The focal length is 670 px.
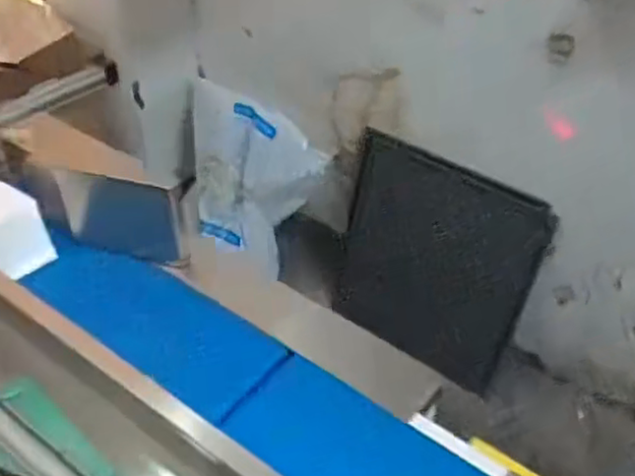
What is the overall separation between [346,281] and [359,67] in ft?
2.032

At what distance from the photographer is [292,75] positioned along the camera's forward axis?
5.844ft

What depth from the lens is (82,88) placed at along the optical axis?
1.311m

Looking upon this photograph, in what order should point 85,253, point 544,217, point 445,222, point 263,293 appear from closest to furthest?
point 85,253
point 544,217
point 445,222
point 263,293

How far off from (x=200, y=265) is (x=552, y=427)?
1.035 meters

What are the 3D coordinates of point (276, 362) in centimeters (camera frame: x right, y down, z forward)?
(-5.6, 16.9, 91.0)

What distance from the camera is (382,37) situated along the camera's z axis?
163.6 cm

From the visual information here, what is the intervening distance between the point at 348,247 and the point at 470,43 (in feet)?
2.257

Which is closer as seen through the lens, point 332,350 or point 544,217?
point 544,217

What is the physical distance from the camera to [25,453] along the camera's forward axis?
2.421 ft

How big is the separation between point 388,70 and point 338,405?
101.4 centimetres

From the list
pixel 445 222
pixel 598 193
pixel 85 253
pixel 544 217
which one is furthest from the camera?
pixel 445 222

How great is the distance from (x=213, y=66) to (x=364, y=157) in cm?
48.8

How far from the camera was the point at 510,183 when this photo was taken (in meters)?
1.531

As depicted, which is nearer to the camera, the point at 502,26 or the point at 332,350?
the point at 502,26

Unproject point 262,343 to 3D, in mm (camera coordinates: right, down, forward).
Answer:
(-75, 145, 923)

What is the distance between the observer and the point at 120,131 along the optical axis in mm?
1896

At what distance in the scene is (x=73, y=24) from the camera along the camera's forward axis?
1900 millimetres

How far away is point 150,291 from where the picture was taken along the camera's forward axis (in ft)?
3.235

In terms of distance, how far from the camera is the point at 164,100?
1.878 metres

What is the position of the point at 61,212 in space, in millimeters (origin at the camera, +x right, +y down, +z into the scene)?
(-388, -38, 1039)

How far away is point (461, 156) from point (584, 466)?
0.841 metres

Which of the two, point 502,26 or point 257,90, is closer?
point 502,26
